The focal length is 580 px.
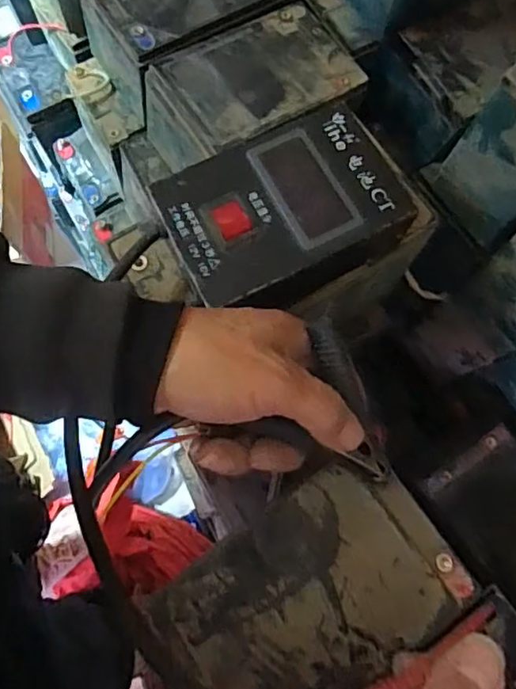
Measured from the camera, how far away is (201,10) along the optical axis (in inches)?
16.79

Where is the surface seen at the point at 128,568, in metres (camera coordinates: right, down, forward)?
(-0.249, 0.413, 1.213)

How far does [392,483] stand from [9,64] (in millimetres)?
619

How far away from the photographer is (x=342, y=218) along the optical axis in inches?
13.74

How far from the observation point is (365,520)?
34.0 cm

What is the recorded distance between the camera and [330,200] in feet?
1.152

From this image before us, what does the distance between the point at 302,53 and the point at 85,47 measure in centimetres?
23.5

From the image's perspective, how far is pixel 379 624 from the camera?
327mm

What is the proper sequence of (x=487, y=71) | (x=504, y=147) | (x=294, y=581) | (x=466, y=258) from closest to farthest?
(x=294, y=581)
(x=504, y=147)
(x=487, y=71)
(x=466, y=258)

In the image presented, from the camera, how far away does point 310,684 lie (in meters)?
0.318

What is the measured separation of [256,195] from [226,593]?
0.715 feet

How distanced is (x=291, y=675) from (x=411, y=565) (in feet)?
0.260

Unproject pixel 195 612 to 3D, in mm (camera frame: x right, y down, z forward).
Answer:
(-32, 131, 324)

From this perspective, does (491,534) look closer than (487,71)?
No

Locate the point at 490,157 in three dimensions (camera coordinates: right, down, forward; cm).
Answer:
(17.0, -13.7, 41.1)

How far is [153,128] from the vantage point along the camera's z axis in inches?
18.74

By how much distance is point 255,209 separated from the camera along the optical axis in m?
0.349

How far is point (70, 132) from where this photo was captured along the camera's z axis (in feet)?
2.118

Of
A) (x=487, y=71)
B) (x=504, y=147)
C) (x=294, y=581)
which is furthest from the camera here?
(x=487, y=71)

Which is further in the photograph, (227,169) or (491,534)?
(491,534)

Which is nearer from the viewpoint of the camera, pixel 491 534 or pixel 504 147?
pixel 504 147

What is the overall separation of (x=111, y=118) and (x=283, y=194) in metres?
0.248

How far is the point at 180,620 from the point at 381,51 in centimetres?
43.5
